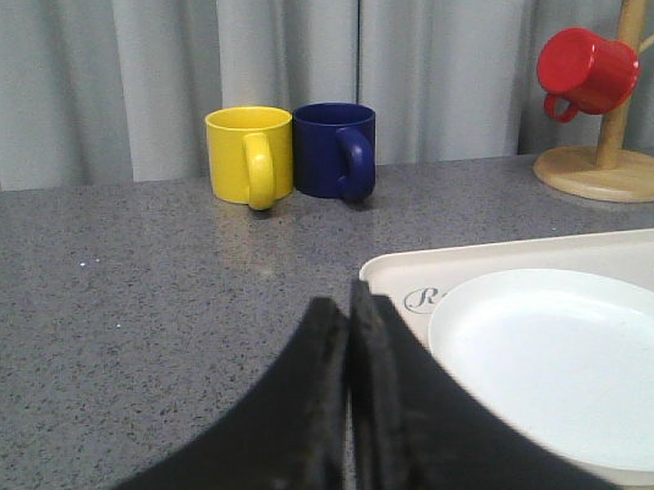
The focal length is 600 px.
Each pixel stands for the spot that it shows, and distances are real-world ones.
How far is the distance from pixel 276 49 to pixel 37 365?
405 millimetres

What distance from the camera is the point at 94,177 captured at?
0.702 metres

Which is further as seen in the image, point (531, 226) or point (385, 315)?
point (531, 226)

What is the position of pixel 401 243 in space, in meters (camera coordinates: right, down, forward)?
(0.067, -0.001, 0.534)

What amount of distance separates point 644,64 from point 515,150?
0.190 meters

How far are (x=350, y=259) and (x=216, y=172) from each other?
191 mm

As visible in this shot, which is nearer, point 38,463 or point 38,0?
point 38,463

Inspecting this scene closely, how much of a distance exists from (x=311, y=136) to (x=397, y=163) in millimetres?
157

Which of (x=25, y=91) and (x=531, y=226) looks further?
(x=25, y=91)

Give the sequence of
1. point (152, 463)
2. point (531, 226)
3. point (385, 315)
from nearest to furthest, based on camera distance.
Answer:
point (385, 315) → point (152, 463) → point (531, 226)

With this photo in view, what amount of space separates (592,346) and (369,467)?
351mm

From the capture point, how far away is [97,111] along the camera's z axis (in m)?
0.672

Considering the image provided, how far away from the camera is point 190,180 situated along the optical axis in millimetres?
680

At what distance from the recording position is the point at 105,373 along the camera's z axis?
39.0cm

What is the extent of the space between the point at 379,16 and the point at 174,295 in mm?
366

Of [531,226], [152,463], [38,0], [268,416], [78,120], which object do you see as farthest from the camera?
[78,120]

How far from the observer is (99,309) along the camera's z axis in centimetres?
45.3

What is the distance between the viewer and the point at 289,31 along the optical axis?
0.650 m

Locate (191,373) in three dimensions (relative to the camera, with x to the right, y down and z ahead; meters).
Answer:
(-0.084, 0.079, 0.385)

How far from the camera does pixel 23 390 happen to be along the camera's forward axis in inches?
14.93

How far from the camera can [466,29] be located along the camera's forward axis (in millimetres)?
653

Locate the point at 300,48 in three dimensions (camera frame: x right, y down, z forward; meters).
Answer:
(-0.030, -0.220, 0.657)

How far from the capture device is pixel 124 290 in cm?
47.6
